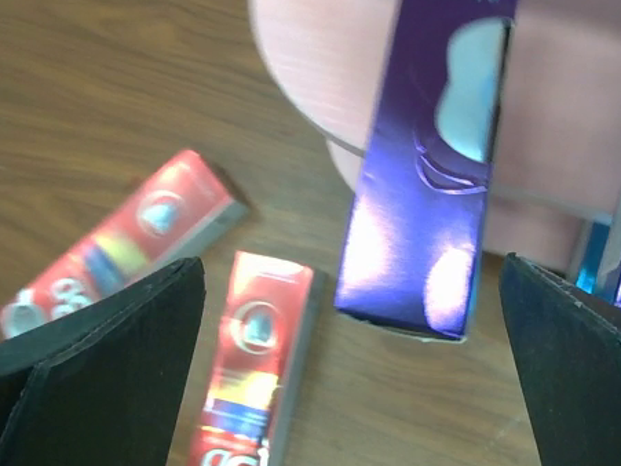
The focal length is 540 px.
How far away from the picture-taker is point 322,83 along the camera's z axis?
23.1cm

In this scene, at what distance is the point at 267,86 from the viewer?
1.486 ft

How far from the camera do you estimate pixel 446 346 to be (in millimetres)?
386

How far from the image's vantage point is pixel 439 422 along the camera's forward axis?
1.245ft

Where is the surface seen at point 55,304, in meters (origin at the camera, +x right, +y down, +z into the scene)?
(-0.187, 0.052, 0.418)

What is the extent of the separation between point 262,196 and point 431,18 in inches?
10.91

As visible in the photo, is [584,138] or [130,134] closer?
[584,138]

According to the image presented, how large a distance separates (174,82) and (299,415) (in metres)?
0.294

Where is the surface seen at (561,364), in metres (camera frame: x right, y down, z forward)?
(0.050, 0.026, 0.105)

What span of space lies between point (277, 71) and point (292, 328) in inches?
7.53

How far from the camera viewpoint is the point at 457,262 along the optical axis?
6.26 inches

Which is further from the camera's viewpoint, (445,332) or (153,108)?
(153,108)

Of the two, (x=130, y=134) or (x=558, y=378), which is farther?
(x=130, y=134)

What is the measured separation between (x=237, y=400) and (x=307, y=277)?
94 mm

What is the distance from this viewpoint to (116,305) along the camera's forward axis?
0.109 meters

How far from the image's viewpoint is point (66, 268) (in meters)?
0.421

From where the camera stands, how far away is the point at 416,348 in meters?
0.391

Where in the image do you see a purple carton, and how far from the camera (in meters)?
[434, 138], 0.167 meters
